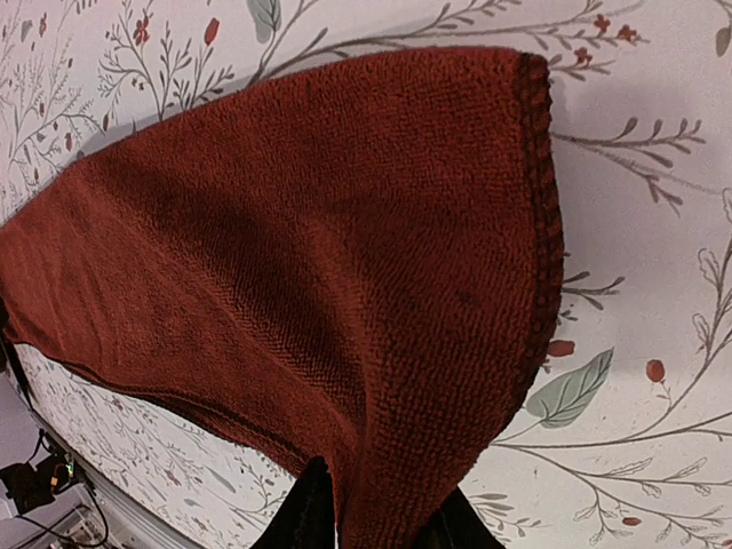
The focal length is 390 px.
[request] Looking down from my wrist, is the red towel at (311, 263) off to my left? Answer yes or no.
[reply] yes
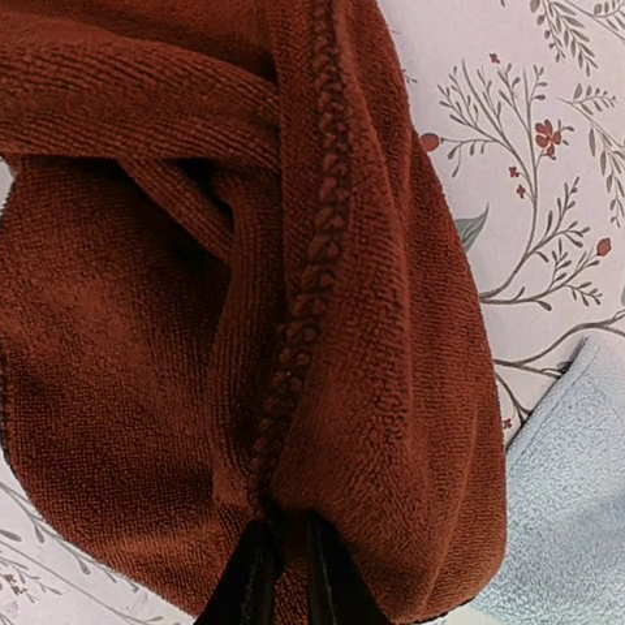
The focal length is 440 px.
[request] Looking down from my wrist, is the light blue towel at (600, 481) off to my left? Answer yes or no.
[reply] no
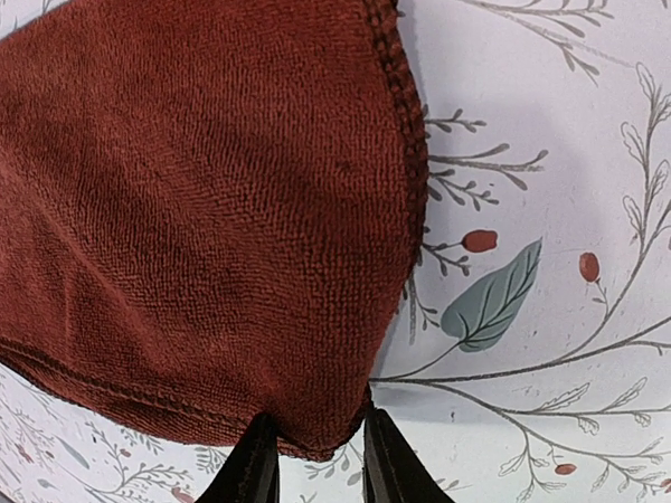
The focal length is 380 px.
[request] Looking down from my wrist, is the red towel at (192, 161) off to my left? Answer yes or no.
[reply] yes
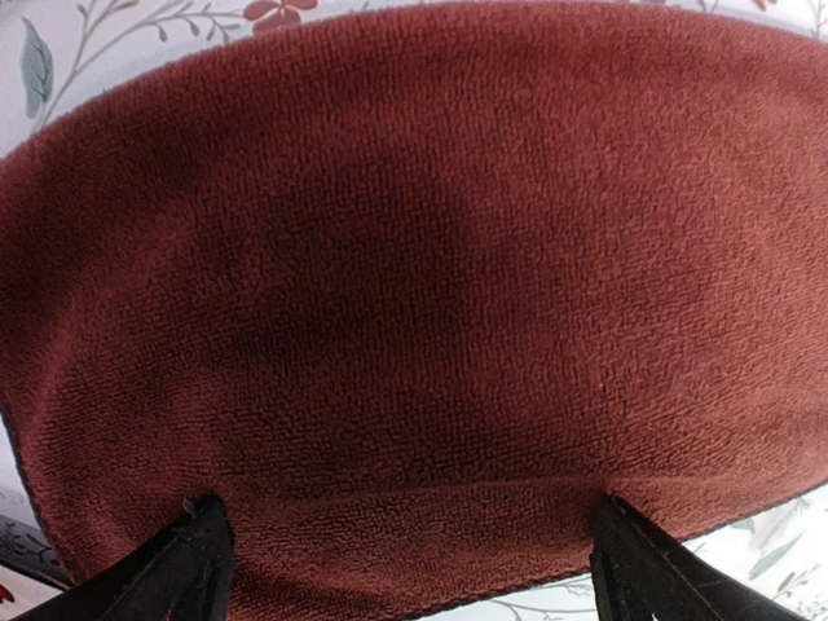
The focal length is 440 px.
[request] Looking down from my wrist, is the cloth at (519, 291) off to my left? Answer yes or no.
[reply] no
